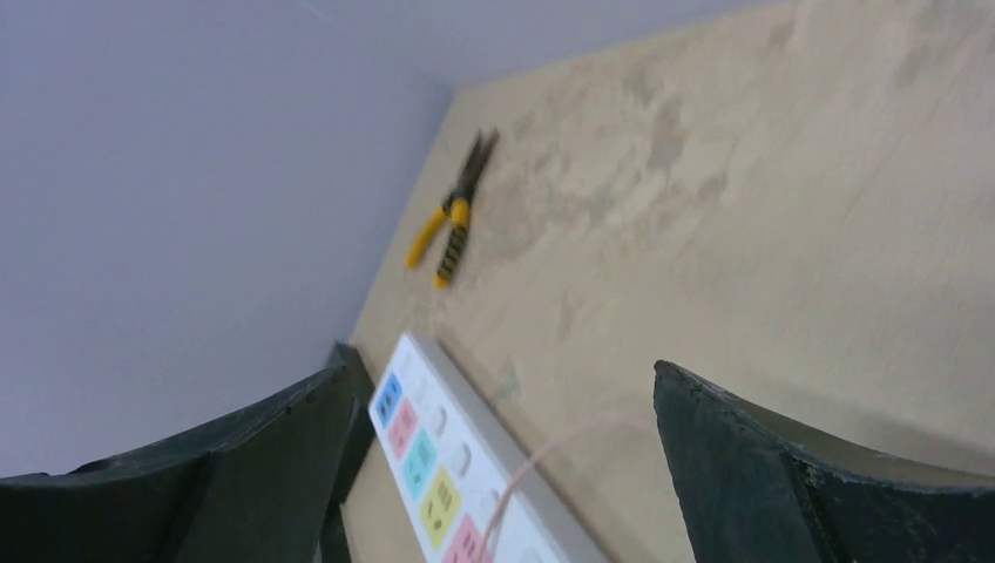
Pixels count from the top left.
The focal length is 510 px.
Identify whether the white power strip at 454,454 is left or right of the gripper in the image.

left

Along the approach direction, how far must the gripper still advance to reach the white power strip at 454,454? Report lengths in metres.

0.05 m

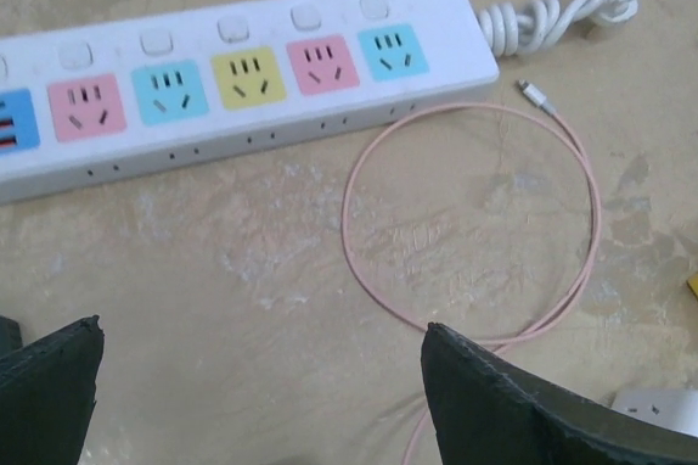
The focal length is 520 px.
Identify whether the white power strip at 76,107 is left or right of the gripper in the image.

left

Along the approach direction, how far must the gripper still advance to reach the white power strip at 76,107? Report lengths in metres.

0.15 m

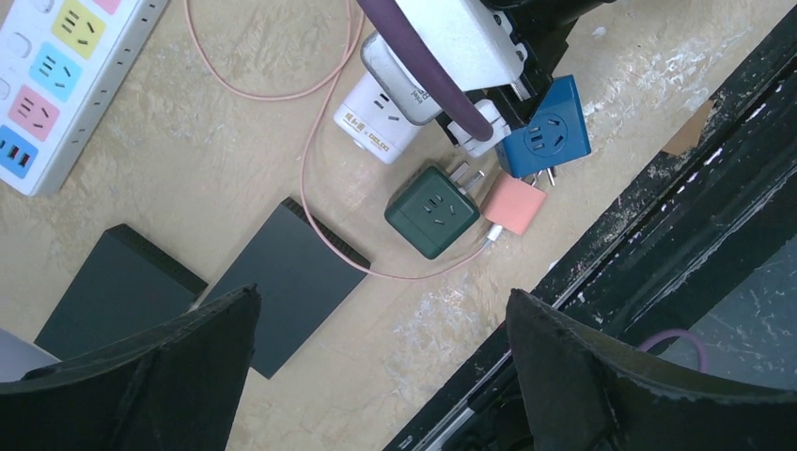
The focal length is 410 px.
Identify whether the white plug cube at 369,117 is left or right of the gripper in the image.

left

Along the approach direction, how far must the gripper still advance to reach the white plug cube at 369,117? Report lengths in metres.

0.18 m

